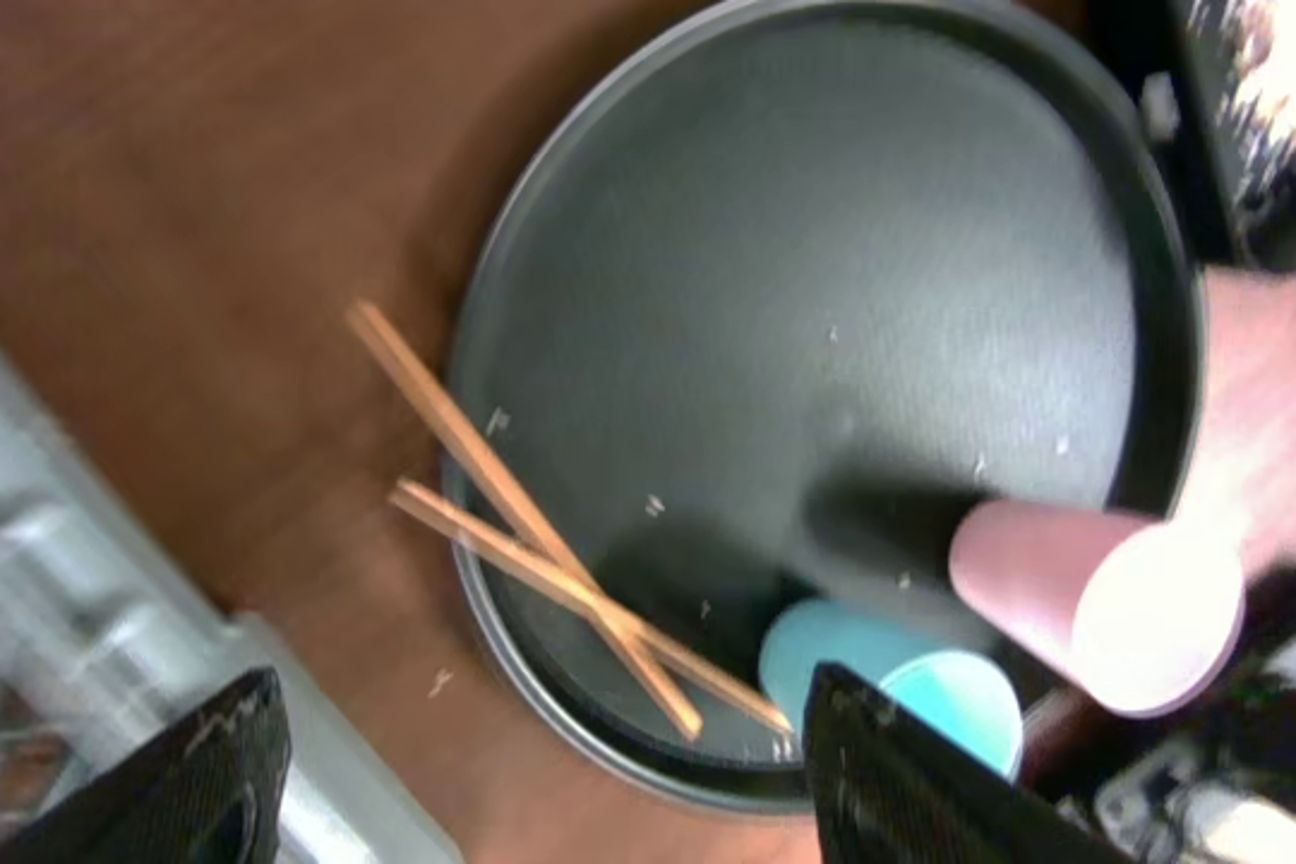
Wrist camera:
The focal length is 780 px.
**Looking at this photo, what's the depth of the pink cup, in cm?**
I'd estimate 29.1 cm.

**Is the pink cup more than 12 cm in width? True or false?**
False.

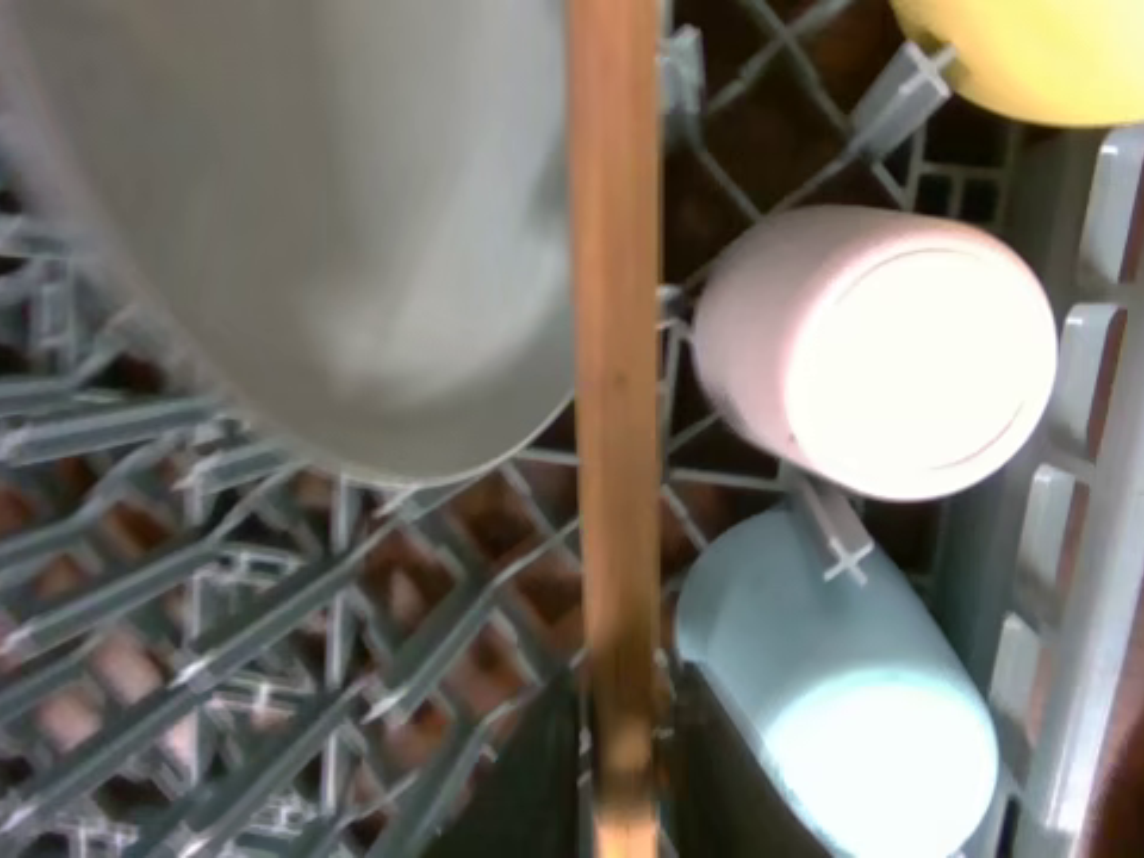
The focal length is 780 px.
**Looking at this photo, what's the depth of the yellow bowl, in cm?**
I'd estimate 13.9 cm.

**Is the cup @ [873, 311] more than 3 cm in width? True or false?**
True.

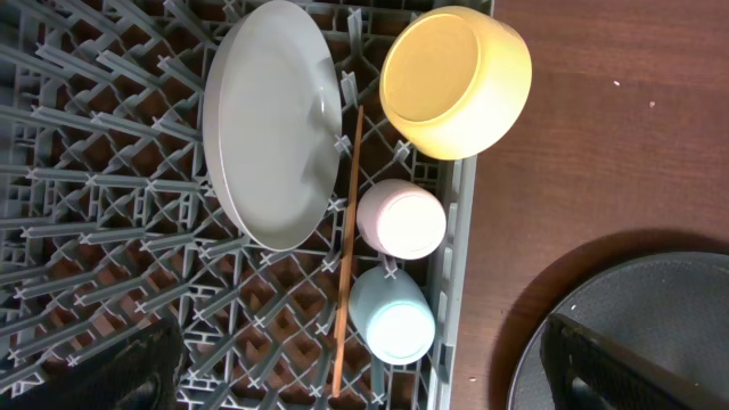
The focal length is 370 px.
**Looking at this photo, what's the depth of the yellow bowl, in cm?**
I'd estimate 25.6 cm.

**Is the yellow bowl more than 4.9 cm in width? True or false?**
True.

